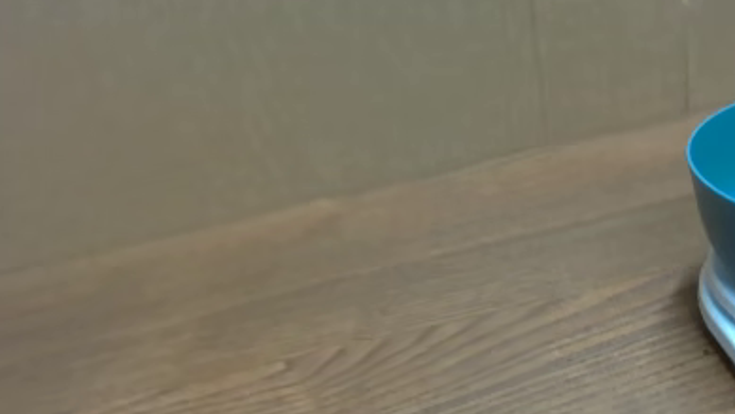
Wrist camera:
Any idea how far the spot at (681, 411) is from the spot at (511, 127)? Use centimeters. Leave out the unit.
37.1
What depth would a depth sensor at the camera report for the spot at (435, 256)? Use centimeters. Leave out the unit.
47.7
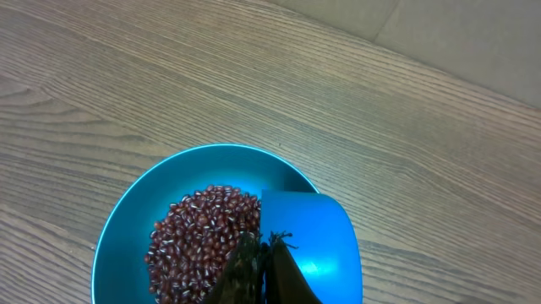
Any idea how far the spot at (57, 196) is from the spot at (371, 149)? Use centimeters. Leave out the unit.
35.2
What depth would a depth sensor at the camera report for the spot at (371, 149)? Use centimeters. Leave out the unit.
33.5
